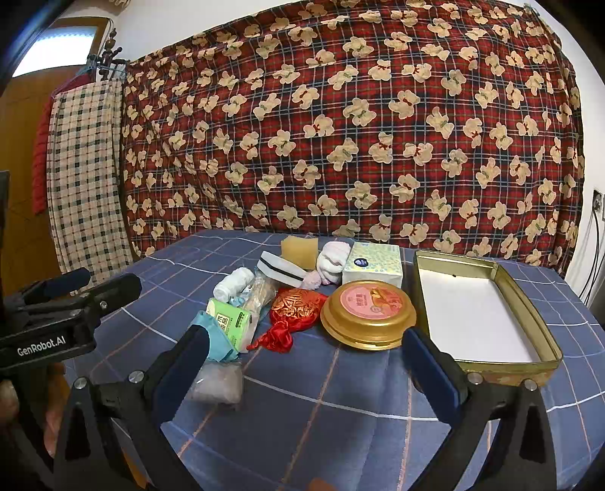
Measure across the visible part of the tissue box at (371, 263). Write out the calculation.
True span ≈ 9.3 cm
Edge pixels: (345, 262), (402, 266)
Apparent span = √((402 - 345)² + (266 - 262)²) = 57 px
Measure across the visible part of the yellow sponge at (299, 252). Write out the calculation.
True span ≈ 6.0 cm
Edge pixels: (281, 251), (317, 254)
Apparent span = √((317 - 281)² + (254 - 251)²) = 36 px
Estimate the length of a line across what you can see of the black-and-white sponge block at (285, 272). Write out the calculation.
True span ≈ 7.4 cm
Edge pixels: (258, 259), (302, 280)
Apparent span = √((302 - 258)² + (280 - 259)²) = 49 px
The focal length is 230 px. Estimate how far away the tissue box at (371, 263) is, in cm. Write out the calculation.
Distance = focal length × true span / apparent span = 230 × 9.3 / 57 = 37.5 cm
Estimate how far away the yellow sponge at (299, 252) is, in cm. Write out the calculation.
Distance = focal length × true span / apparent span = 230 × 6.0 / 36 = 38.3 cm
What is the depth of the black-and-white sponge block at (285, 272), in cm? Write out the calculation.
Distance = focal length × true span / apparent span = 230 × 7.4 / 49 = 34.7 cm
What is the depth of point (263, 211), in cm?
64.8
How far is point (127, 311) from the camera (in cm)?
31.2
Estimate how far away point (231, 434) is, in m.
0.159
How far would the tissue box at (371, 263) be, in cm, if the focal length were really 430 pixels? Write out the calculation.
Distance = focal length × true span / apparent span = 430 × 9.3 / 57 = 70.2 cm
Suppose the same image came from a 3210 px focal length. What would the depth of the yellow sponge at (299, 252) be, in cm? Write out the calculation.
Distance = focal length × true span / apparent span = 3210 × 6.0 / 36 = 535.0 cm
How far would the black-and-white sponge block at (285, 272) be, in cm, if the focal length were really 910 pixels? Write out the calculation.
Distance = focal length × true span / apparent span = 910 × 7.4 / 49 = 137.4 cm
